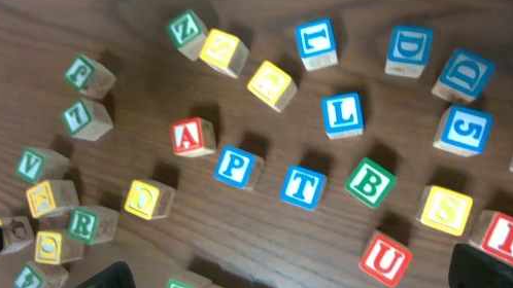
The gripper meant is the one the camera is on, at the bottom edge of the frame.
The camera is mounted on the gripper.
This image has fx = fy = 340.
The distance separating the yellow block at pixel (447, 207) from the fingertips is 19.7 cm.
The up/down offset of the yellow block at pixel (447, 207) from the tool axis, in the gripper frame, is 6.4 cm down.
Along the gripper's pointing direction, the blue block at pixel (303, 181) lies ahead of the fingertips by 17.0 cm.
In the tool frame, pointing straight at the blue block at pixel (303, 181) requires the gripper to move down.
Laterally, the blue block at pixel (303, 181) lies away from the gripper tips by 1.7 cm to the right.
